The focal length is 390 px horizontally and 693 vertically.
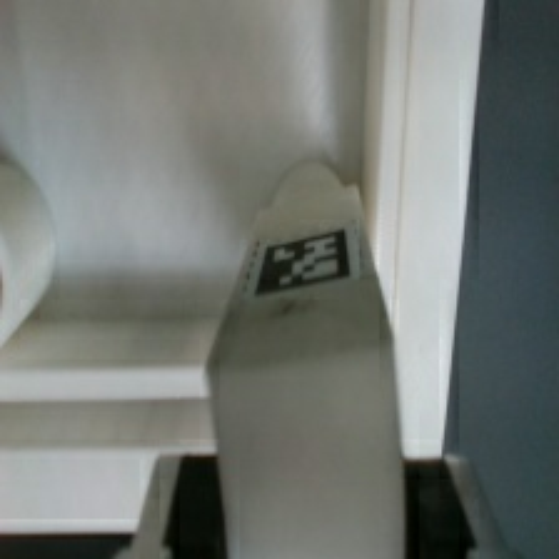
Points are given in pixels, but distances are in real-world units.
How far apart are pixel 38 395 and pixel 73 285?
0.027m

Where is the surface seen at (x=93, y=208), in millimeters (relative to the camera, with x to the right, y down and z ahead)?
(-71, -14, 148)

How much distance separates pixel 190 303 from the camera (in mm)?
155

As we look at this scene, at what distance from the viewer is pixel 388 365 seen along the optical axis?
7.3 centimetres

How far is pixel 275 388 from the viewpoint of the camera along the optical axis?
73 mm

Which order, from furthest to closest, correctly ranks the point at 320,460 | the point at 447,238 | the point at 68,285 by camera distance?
the point at 68,285
the point at 447,238
the point at 320,460

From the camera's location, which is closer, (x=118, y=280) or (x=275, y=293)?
(x=275, y=293)

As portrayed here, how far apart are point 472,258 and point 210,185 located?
106mm

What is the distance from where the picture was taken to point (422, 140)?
0.399ft

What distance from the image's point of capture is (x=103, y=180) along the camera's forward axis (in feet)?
0.480

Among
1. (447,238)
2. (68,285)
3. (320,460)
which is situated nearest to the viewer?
(320,460)

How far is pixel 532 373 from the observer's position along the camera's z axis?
0.171m

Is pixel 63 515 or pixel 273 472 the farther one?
pixel 63 515

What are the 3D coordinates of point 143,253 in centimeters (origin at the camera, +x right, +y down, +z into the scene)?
(-5.4, -0.5, 15.1)

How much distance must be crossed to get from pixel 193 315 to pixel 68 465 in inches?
2.06

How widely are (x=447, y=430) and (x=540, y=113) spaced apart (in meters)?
0.081

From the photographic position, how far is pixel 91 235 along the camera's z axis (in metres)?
0.150

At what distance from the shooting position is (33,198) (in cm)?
14.4

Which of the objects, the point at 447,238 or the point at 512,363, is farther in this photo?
the point at 512,363

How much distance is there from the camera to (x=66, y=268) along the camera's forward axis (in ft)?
0.496

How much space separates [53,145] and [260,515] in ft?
0.379

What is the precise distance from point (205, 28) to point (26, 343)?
92 mm

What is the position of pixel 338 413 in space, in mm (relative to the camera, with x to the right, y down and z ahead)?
(10, 15, 74)
